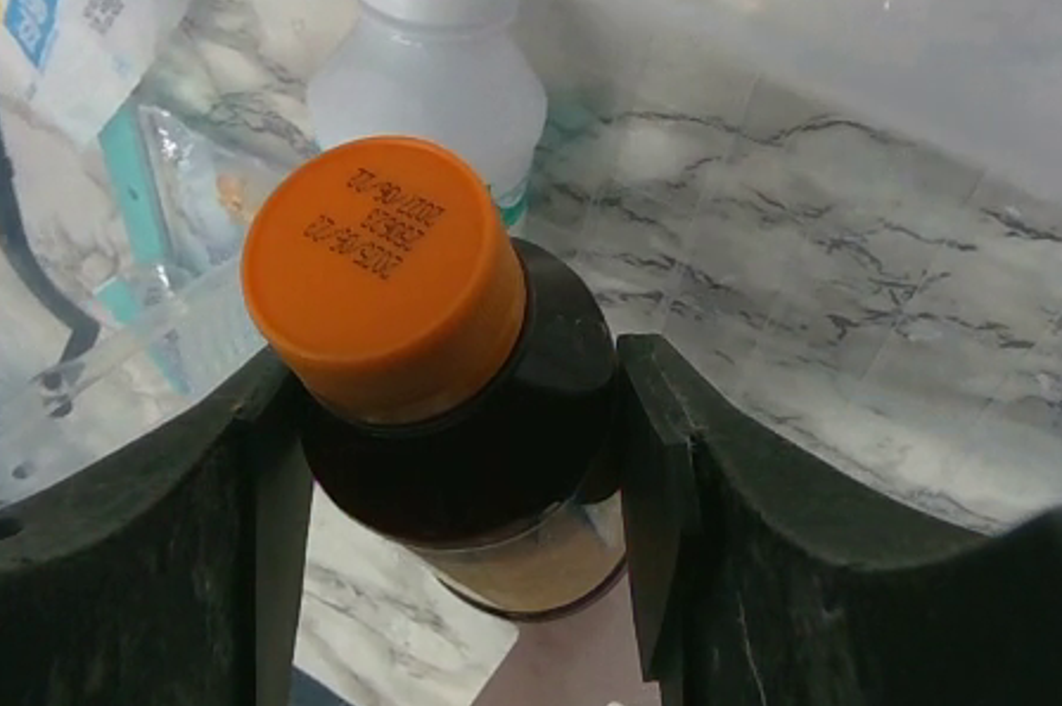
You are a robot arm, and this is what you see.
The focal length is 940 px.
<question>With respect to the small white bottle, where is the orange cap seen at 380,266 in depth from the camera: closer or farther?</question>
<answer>closer</answer>
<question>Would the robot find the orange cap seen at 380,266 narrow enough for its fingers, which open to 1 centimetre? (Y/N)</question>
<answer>N</answer>
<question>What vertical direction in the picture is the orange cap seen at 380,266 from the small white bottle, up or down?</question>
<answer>down</answer>
